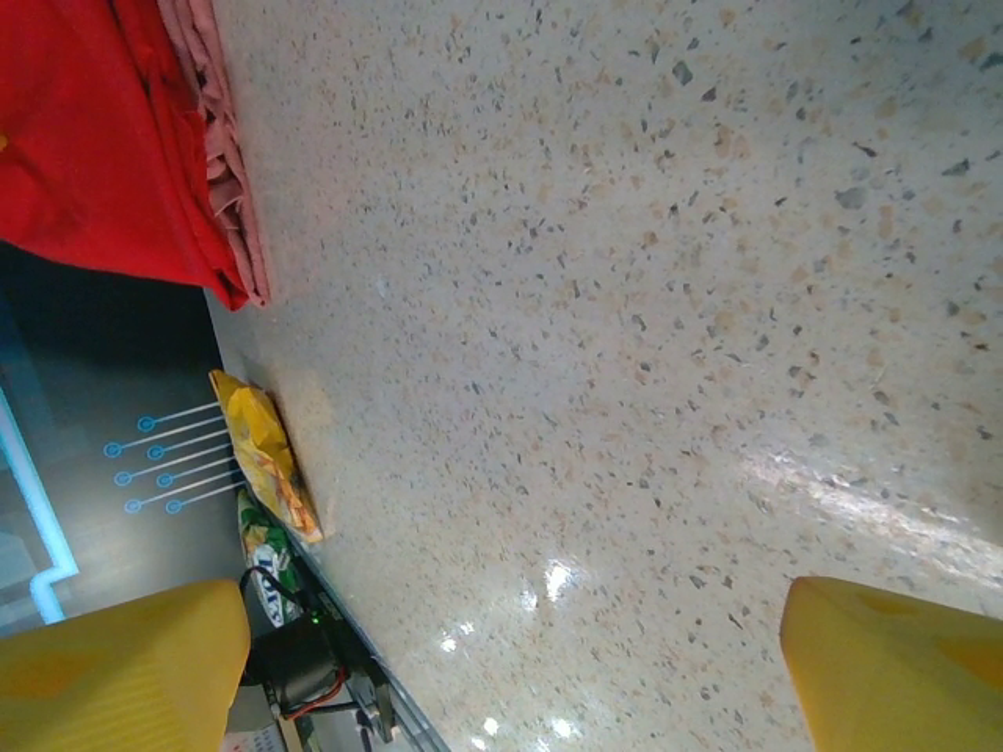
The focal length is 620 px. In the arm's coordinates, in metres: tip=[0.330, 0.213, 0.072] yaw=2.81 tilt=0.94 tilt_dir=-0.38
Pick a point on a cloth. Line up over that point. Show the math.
Cloth: at (102, 126)
Spot straight below the gripper: (755, 476)
Gap right in the image ≈ -0.408 m
Gap up in the image ≈ 0.066 m
Image right, in the arm's axes = (cos(yaw), sin(yaw)) = (cos(2.81), sin(2.81)) = (-0.946, 0.326)
Image up, in the arm's axes = (-sin(yaw), cos(yaw)) = (-0.326, -0.946)
Move = gap right · image right + gap up · image up = -0.408 · (-0.946, 0.326) + 0.066 · (-0.326, -0.946) = (0.364, -0.195) m
New position = tip + move = (0.330, 0.213) + (0.364, -0.195) = (0.694, 0.018) m
Length of the move = √(0.364² + (-0.195)²) = 0.413 m
Lined up already (within 0.02 m)? 0.413 ≥ 0.02, so no
